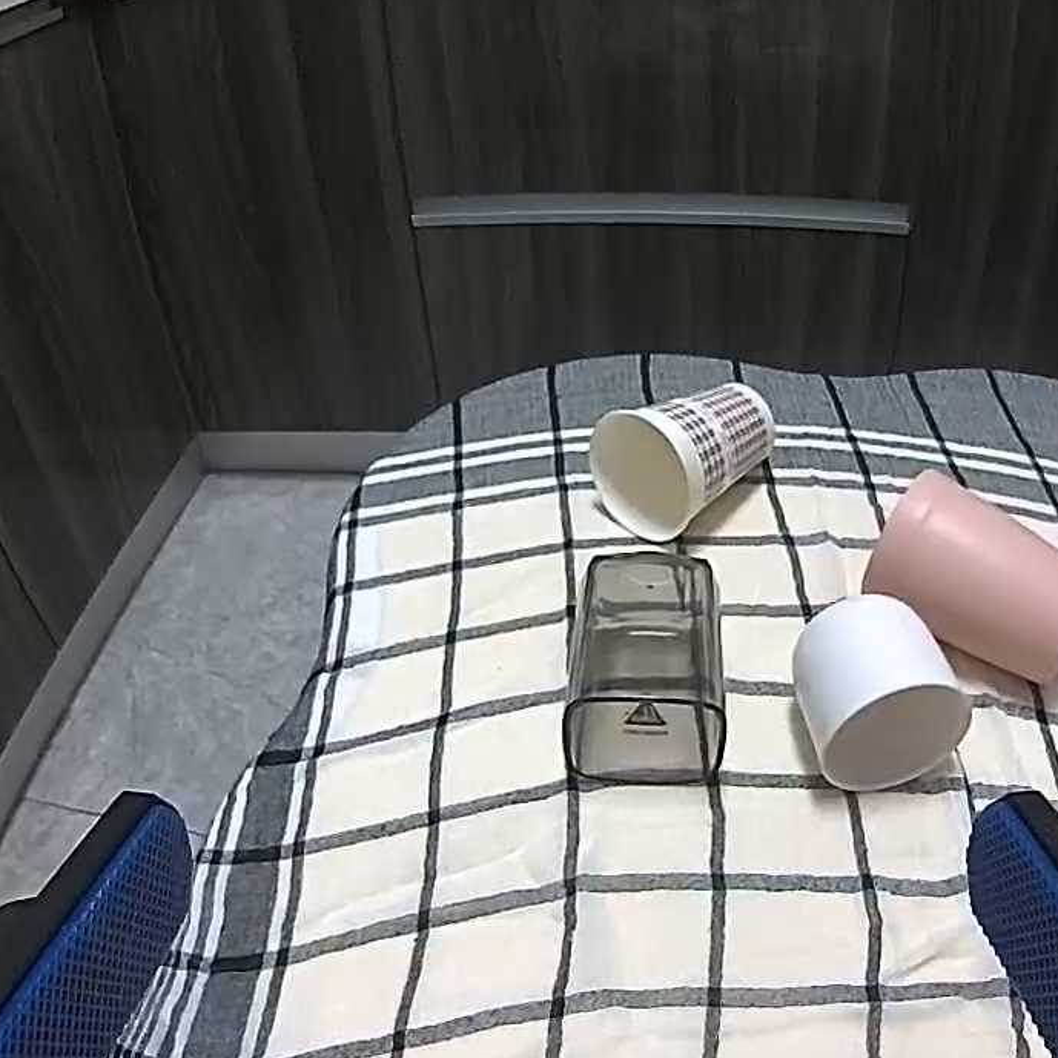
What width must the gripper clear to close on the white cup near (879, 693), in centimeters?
6.5 centimeters
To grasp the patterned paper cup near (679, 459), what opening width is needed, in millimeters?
62 millimeters
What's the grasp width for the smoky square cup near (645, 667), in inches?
2.9 inches
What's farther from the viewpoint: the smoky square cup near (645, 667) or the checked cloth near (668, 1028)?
The smoky square cup
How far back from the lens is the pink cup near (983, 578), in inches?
16.2 inches
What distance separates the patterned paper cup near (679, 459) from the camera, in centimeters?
48.5 centimeters
